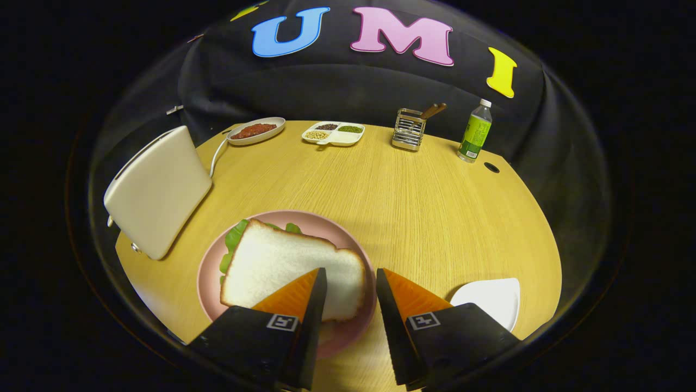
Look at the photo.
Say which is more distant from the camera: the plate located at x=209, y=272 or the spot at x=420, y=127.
the spot at x=420, y=127
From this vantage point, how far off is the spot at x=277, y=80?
460 mm
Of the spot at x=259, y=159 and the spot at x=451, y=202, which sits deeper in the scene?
the spot at x=259, y=159
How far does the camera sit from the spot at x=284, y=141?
418 mm
